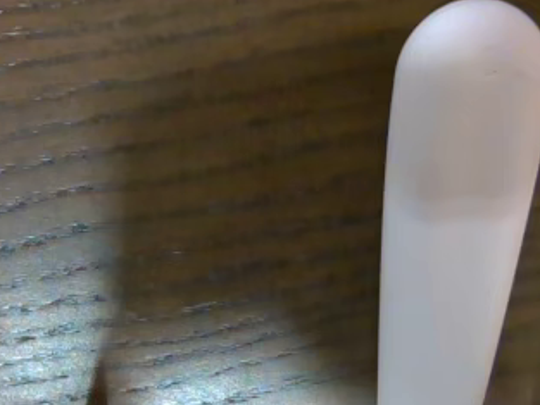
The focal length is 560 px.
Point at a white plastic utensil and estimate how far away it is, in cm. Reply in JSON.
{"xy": [475, 71], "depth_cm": 7.7}
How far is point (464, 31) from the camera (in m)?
0.08
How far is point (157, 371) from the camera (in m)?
0.09
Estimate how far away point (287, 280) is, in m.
0.09
